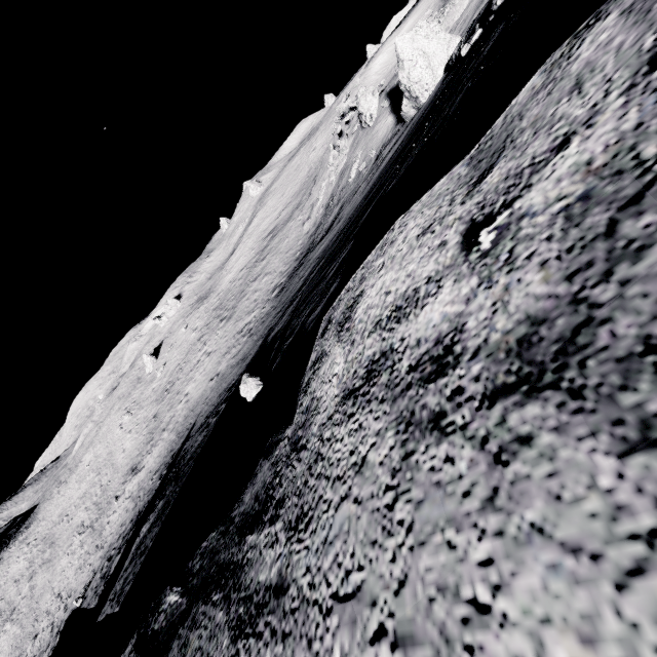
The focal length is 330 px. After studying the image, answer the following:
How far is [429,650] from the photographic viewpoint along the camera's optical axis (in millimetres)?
780

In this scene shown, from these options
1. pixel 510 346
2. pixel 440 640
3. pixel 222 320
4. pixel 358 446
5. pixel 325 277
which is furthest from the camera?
pixel 222 320

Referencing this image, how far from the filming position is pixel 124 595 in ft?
30.2

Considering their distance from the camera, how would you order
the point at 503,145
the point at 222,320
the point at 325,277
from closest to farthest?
the point at 503,145 < the point at 325,277 < the point at 222,320

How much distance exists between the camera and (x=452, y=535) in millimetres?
871

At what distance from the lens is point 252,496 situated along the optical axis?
242 centimetres

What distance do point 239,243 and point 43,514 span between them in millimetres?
54606

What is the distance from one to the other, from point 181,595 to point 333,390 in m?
2.13

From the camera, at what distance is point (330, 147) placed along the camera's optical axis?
3023 cm

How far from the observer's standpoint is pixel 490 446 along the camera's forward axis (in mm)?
897

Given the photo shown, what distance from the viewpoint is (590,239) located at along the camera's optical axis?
95cm

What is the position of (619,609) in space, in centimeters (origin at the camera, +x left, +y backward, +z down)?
(-49, -55, 47)

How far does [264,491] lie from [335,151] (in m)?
31.5

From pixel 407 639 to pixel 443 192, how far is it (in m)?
1.99

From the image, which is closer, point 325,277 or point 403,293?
point 403,293

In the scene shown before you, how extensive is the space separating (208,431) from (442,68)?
19676mm

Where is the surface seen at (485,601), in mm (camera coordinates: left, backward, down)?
(-349, -732, 607)

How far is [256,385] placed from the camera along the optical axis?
8.00 meters

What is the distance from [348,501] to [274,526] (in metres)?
0.73

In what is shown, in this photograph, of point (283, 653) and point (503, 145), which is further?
point (503, 145)

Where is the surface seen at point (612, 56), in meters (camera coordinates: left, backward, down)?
(-1.04, -1.20, -0.99)

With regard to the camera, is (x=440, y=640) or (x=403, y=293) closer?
(x=440, y=640)

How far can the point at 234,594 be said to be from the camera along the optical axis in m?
1.78
